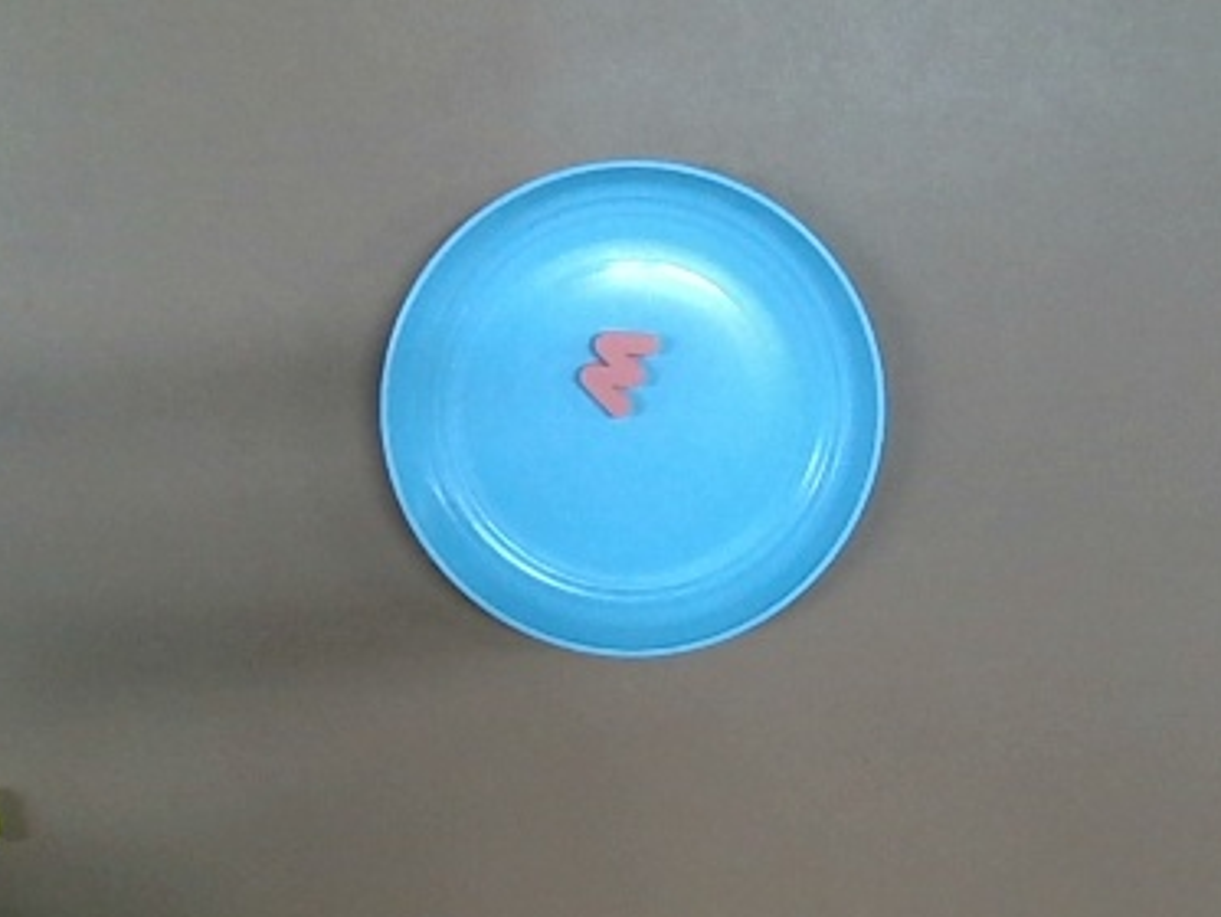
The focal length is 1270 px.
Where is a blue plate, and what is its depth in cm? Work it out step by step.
Pixel: (636, 397)
Edges: (381, 407), (882, 407)
Apparent size = 882 - 381 = 501 px
Actual size ~ 19.8 cm
Depth = focal length * actual size / apparent size = 1270 * 19.8 / 501 = 50.2 cm
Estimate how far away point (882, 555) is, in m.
0.545
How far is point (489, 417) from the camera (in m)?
0.512
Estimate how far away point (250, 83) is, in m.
0.482
